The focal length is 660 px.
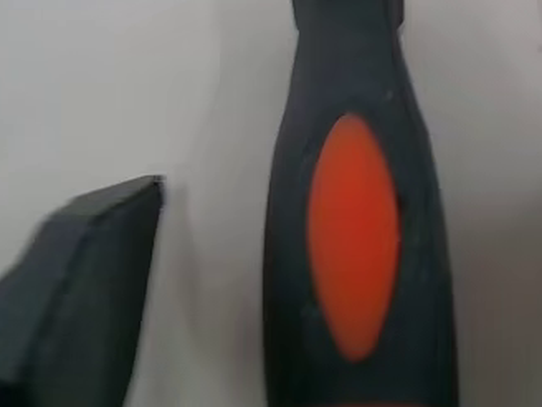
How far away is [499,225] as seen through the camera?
3.93 inches

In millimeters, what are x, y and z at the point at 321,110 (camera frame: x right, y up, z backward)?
(7, 14, -94)

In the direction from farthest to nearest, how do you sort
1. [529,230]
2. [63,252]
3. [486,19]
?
[486,19] → [529,230] → [63,252]

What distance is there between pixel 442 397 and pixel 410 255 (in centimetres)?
1.7

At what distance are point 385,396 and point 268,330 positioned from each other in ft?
0.053

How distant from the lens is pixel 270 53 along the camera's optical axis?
0.409 feet

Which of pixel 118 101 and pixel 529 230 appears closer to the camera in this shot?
pixel 529 230

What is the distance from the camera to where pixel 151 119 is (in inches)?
4.79

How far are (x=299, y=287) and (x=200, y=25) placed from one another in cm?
7.3

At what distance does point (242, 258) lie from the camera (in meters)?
0.104

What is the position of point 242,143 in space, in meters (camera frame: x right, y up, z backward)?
(-0.005, 0.011, -0.115)

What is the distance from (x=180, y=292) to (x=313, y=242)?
3.2 centimetres

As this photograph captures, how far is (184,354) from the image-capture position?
99 mm

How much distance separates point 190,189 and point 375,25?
0.041 metres

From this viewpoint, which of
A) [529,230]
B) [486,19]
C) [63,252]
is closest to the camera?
[63,252]

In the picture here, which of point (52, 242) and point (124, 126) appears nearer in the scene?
point (52, 242)

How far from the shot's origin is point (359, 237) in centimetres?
7.7

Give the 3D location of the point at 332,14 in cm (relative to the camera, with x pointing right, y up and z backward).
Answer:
(1.0, 3.2, -10.7)

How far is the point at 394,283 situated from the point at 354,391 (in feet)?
0.043

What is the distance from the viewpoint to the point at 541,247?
0.097m

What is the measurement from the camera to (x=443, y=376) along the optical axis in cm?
7.8

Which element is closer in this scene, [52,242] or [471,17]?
[52,242]

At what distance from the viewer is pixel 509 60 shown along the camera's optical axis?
11.5 centimetres
